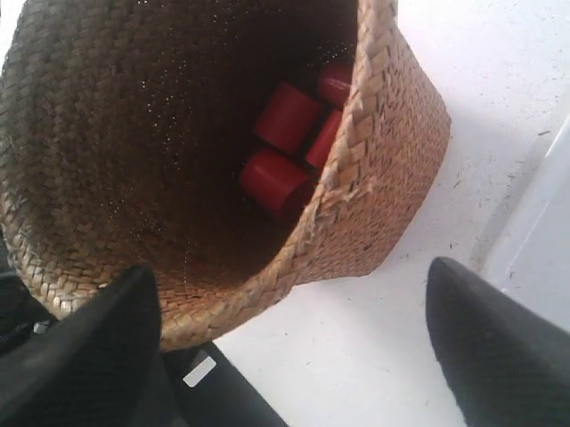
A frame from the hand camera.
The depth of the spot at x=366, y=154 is sixteen centimetres.
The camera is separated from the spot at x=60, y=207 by twenty-nine centimetres.
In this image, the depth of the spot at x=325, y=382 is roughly forty centimetres.
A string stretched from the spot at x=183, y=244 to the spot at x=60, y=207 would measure nine centimetres.
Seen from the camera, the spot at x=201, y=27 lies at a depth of thirty-four centimetres.
